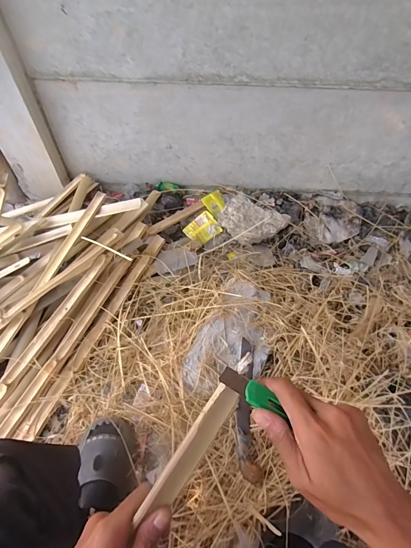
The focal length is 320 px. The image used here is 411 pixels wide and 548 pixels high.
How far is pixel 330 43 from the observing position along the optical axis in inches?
33.14

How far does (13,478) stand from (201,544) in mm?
510

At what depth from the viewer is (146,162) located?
1.184m

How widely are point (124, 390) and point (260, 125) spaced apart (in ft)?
2.974

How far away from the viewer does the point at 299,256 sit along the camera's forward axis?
1.115 m

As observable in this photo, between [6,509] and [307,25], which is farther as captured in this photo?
[307,25]

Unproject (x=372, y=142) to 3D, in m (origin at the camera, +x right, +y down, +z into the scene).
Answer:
(0.562, -0.443, 1.064)

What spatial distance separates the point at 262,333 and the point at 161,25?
862mm

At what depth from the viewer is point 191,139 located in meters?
1.105

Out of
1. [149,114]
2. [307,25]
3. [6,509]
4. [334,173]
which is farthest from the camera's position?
[334,173]

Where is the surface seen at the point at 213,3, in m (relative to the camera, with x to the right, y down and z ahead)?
(0.021, -0.669, 0.782)

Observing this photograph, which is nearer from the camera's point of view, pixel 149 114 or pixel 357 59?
pixel 357 59

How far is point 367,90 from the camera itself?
93.0cm

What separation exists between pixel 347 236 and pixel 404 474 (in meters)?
0.745

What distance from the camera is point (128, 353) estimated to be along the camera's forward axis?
2.883 ft

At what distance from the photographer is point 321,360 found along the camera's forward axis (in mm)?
790

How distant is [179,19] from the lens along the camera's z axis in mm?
817

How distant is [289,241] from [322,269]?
0.154 metres

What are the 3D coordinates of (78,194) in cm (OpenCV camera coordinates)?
(-44.2, -27.7, 109.8)

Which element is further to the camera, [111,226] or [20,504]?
[111,226]

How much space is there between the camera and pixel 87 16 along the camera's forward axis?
0.820m

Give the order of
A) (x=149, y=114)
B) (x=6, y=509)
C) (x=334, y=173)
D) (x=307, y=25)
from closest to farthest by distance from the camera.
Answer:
(x=6, y=509), (x=307, y=25), (x=149, y=114), (x=334, y=173)

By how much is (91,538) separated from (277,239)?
99.0 cm
